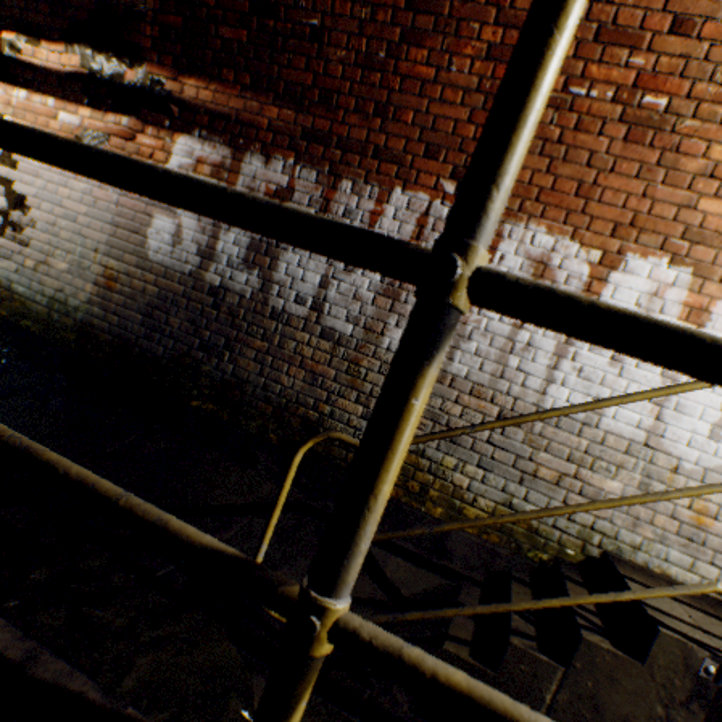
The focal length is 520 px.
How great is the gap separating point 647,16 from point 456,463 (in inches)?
115

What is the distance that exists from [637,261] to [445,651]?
2722 millimetres

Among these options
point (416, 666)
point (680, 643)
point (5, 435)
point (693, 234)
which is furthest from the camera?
point (693, 234)

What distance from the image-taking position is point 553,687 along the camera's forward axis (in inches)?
82.7

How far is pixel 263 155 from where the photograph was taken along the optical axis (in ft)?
14.3

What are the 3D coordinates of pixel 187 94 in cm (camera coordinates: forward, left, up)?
(459, 146, 220)

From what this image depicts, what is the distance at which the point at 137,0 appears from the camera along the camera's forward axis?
4597 mm

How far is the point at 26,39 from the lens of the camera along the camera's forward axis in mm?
5117

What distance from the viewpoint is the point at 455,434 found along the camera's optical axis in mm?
2330

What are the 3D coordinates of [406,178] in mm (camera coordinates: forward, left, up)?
(3984, -339, 1320)

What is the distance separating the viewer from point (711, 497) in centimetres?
323

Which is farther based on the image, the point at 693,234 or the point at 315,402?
the point at 315,402

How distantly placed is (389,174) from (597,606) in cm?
319

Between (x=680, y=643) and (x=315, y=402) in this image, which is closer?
(x=680, y=643)

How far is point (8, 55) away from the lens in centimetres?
522

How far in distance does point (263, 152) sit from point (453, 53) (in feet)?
5.24

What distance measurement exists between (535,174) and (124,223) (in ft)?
11.4

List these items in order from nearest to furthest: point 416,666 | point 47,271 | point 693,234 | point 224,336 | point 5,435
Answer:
1. point 416,666
2. point 5,435
3. point 693,234
4. point 224,336
5. point 47,271

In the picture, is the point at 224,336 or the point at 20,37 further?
the point at 20,37

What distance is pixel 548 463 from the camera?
352 cm

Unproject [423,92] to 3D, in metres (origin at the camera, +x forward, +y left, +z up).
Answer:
(3.88, -0.44, 1.86)

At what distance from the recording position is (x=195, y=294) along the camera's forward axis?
449 cm

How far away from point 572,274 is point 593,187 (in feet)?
1.85
